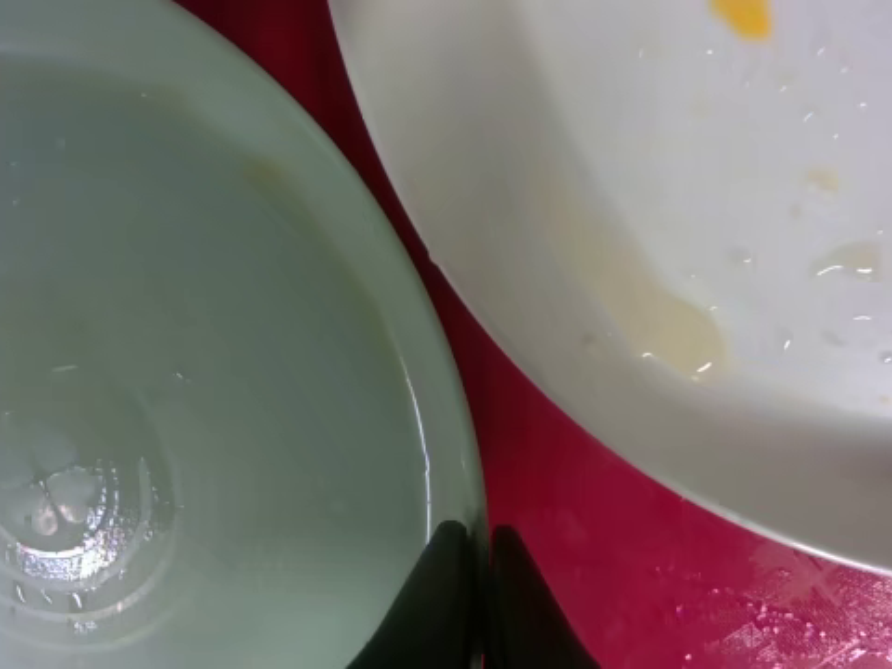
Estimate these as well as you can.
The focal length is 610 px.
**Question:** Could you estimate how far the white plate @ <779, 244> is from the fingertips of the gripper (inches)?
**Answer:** 2.6 inches from the fingertips.

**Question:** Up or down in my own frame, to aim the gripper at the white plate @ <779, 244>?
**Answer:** You'd move up.

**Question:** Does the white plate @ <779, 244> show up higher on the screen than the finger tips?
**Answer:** Yes.

